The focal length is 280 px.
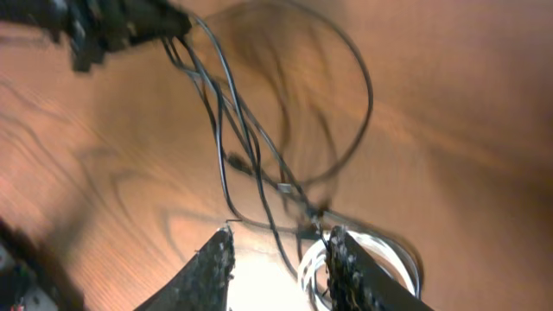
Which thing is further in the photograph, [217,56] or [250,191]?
[217,56]

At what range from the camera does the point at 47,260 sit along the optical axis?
1.387ft

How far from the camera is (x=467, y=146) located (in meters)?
0.291

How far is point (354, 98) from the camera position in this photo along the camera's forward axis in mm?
342

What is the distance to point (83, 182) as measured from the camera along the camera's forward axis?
44.2 cm

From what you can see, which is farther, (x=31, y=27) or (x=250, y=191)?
(x=250, y=191)

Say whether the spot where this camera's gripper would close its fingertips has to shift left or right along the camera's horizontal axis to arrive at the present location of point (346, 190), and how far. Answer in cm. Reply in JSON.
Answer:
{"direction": "right", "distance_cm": 8.3}

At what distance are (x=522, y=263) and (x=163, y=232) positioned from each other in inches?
15.45

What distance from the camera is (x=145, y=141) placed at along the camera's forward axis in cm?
42.6

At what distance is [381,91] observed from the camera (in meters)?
0.334

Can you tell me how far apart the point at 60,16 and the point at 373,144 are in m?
0.309

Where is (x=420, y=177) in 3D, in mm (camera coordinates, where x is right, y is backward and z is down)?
(156, -297, 25)

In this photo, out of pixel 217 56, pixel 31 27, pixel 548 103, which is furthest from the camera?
pixel 217 56

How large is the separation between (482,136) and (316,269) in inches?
8.83

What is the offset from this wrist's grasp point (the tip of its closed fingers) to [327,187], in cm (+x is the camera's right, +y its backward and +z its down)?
(6.2, -23.0, 0.3)

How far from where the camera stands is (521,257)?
9.98 inches

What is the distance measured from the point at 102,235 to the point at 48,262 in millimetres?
105

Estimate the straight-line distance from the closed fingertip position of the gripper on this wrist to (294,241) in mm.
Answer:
235

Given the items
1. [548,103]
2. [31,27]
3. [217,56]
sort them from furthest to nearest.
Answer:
[217,56]
[548,103]
[31,27]

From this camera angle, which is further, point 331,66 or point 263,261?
point 331,66

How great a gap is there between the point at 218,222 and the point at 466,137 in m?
0.298

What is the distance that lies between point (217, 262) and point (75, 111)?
1.810 feet

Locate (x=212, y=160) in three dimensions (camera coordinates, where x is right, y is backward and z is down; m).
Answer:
(-0.083, -0.380, 0.008)

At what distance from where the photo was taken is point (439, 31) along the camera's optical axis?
332 millimetres

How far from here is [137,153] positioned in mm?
423

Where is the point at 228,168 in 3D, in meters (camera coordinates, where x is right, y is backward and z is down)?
(-0.060, -0.370, 0.018)

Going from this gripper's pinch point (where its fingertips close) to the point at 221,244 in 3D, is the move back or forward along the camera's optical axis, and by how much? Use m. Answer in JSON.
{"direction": "back", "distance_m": 0.017}
